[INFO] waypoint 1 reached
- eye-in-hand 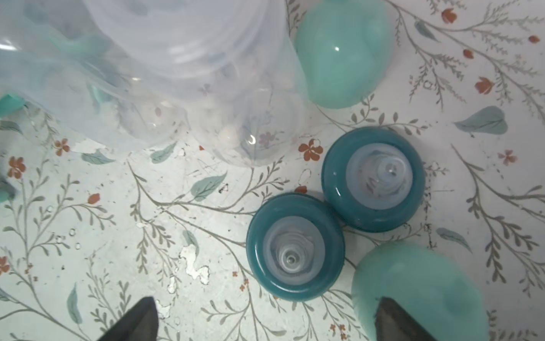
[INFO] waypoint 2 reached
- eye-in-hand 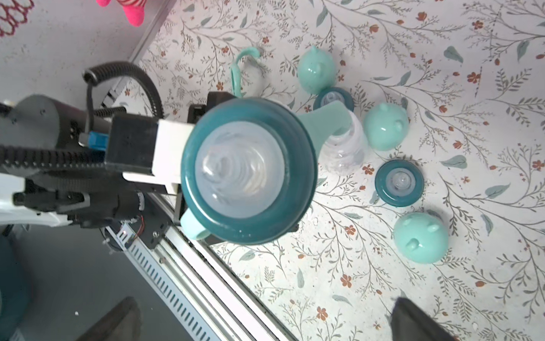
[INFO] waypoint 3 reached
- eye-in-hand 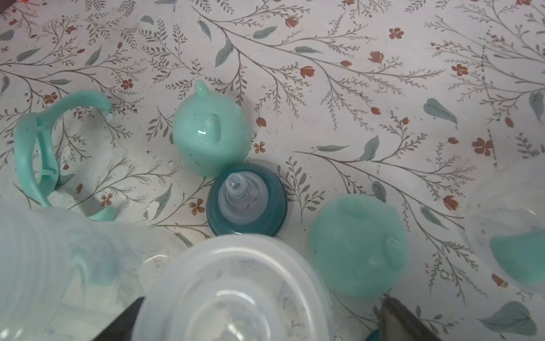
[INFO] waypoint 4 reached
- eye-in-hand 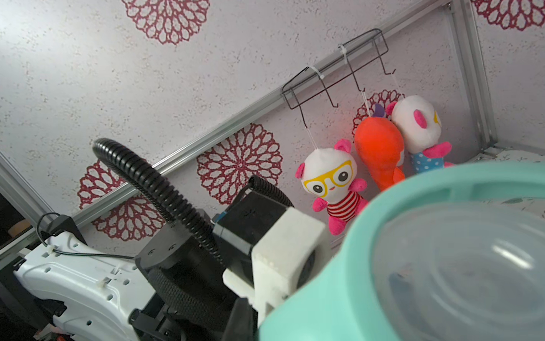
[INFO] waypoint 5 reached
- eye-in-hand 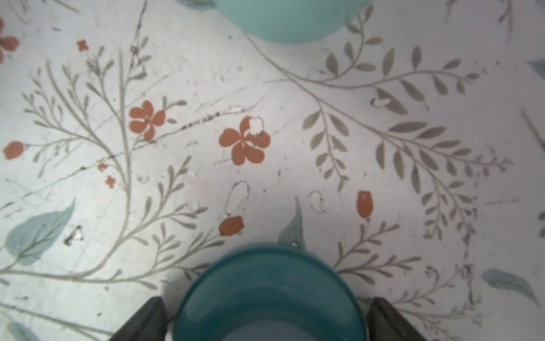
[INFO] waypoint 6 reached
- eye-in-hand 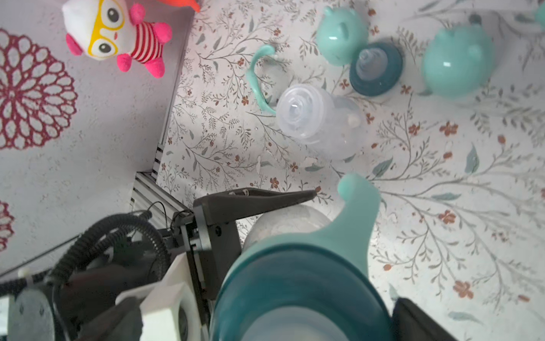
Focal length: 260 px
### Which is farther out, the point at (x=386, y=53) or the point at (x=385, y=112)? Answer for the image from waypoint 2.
The point at (x=386, y=53).

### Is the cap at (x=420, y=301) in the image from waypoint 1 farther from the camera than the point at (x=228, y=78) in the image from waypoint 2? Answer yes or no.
No.

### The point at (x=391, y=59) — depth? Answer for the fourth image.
60.5 centimetres.

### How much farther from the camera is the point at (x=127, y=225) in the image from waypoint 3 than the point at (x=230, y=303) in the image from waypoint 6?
13.1 centimetres.

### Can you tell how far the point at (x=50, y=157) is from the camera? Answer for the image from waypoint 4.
54.4 centimetres.

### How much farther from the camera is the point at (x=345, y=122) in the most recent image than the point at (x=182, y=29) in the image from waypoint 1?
22.7 centimetres.

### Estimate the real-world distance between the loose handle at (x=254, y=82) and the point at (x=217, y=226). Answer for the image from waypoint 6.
27.1 centimetres.

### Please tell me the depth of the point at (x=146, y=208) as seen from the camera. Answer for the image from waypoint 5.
9.4 centimetres.

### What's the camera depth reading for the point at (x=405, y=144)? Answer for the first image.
17.0 centimetres.

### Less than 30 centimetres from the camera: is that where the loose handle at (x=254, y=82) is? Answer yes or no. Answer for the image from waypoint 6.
No.

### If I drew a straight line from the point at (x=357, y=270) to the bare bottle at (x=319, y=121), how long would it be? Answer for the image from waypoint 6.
18.3 centimetres.

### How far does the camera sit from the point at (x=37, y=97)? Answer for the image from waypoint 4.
50.7 centimetres.

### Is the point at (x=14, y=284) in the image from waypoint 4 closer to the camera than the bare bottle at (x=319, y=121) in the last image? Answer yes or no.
No.

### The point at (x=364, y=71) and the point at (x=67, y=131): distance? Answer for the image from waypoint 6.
62.3 centimetres.

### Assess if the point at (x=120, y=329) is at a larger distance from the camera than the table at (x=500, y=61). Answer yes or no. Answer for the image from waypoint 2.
No.

